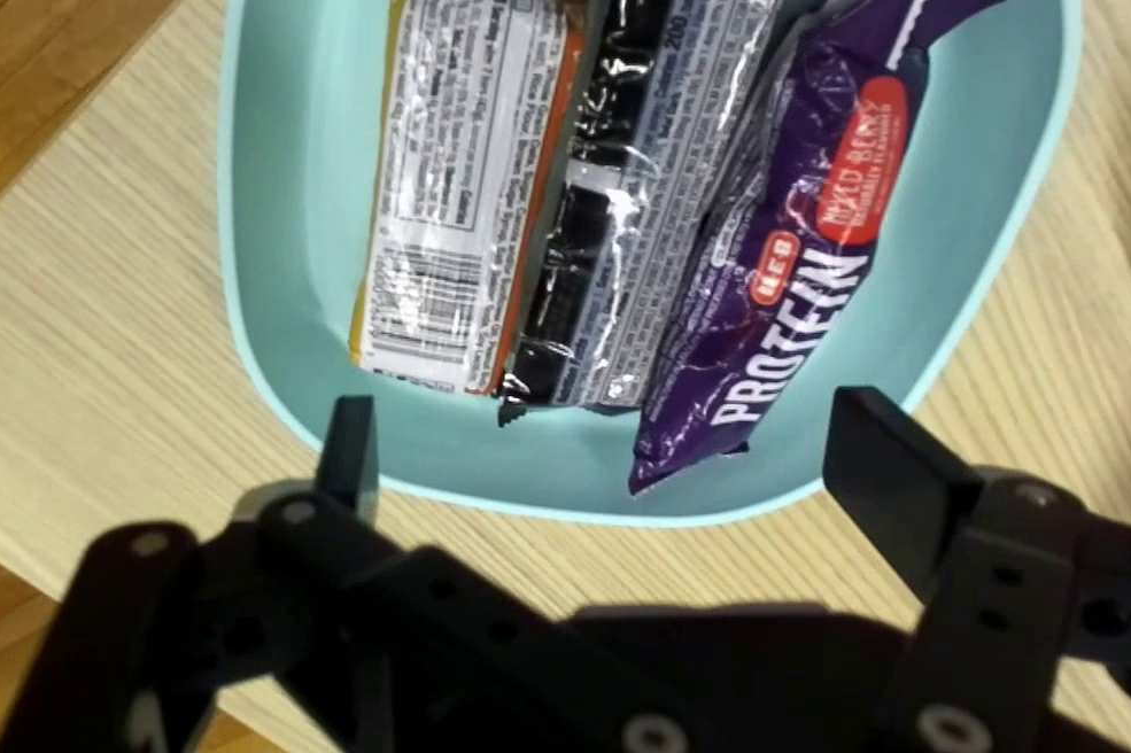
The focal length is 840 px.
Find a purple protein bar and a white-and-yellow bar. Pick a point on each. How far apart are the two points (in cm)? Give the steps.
Purple protein bar: pixel (787, 271), depth: about 20.0 cm
White-and-yellow bar: pixel (448, 169), depth: about 19.9 cm
Gap in the image plane: about 8.4 cm
Depth gap = 20.0 - 19.9 = 0.1 cm
Total distance = sqrt(gap in the image plane^2 + depth gap^2) = sqrt(8.4^2 + 0.1^2) = 8.4 cm
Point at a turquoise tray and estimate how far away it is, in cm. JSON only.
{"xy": [229, 214], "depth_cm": 20.3}
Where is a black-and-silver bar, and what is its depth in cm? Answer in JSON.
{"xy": [667, 191], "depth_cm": 20.3}
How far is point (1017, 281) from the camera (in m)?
0.234
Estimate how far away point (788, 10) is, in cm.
19.8
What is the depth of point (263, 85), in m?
0.199
